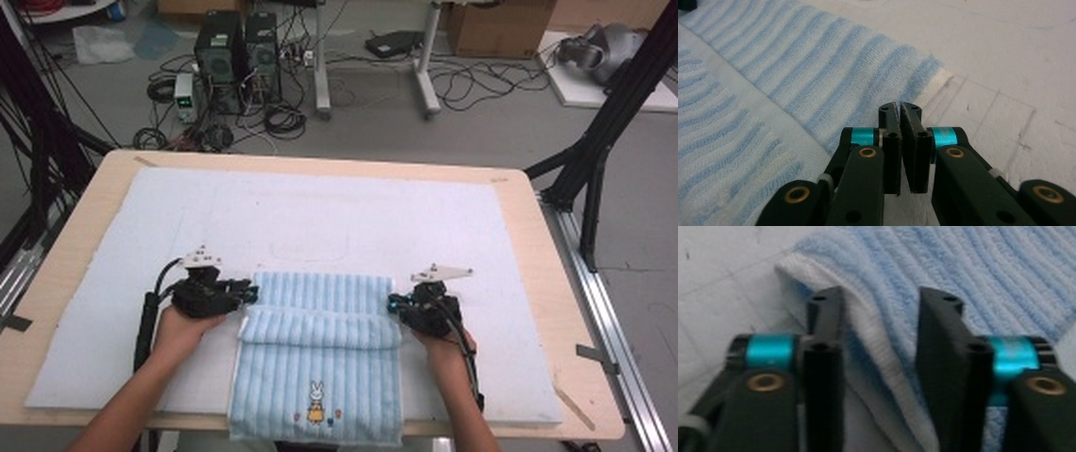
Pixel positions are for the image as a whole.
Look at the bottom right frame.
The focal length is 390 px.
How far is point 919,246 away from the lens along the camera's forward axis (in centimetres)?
12.8

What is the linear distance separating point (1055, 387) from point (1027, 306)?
70 mm

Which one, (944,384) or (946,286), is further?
(946,286)

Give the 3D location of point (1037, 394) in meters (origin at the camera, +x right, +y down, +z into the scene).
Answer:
(0.027, 0.009, 0.070)

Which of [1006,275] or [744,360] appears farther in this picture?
[1006,275]

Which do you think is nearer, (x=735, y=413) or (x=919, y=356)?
(x=735, y=413)

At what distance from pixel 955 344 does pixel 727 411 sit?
0.142ft

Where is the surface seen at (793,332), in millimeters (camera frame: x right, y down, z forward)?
(-24, -2, 109)

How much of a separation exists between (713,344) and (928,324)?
0.190 feet

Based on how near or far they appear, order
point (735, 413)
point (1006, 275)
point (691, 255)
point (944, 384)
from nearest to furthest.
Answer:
point (735, 413) → point (944, 384) → point (691, 255) → point (1006, 275)

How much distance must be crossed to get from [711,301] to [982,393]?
7.8cm

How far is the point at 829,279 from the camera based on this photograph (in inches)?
3.92

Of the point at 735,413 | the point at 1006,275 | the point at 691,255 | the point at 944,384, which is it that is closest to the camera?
the point at 735,413

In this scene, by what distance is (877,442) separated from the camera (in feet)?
0.355

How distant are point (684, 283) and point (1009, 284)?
0.355 ft

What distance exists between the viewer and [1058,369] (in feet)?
0.254

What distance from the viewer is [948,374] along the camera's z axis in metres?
0.081

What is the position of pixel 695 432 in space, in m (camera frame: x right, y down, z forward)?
(-0.028, 0.015, 0.060)

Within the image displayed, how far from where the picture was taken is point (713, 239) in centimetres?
12.0

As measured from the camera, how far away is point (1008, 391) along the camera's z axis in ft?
0.248

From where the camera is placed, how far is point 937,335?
0.086m

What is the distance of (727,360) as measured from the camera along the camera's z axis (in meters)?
0.076

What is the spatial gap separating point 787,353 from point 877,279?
4.1 cm
